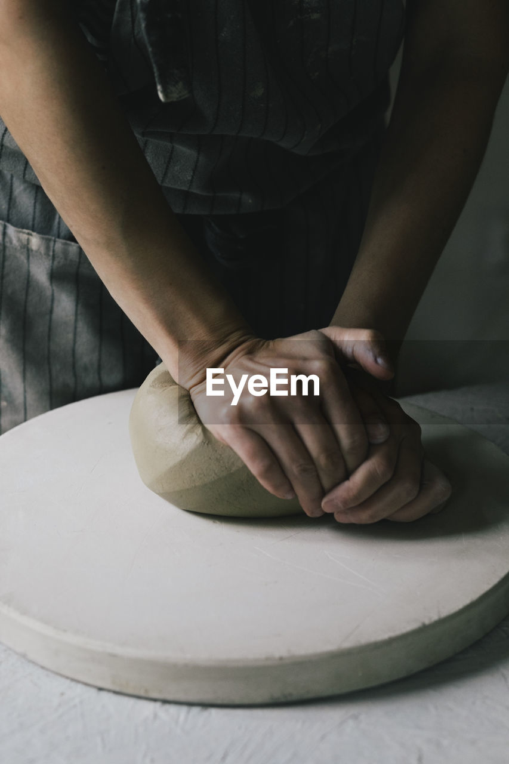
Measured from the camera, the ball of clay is 25.3 inches away.
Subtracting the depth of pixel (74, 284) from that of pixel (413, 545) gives -7.5 inches.
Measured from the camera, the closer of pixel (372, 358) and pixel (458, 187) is pixel (372, 358).
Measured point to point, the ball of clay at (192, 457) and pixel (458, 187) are 11.7 inches apart.
